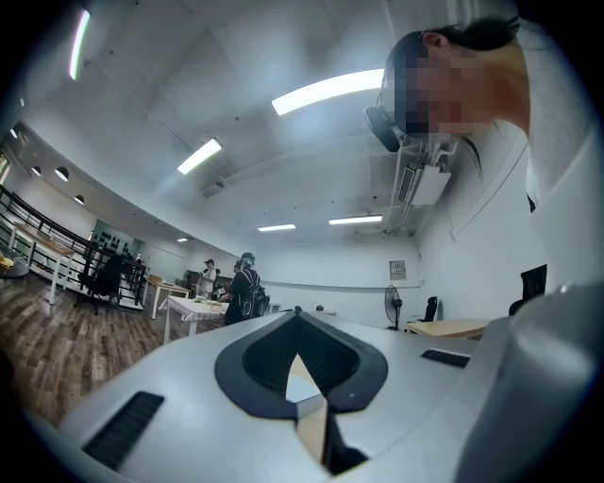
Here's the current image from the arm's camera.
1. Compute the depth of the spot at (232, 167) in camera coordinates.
Roughly 294.3 cm.
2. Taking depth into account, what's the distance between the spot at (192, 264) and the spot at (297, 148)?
The distance is about 747.6 cm.
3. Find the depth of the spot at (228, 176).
About 305.7 cm.
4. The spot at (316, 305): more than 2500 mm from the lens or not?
yes
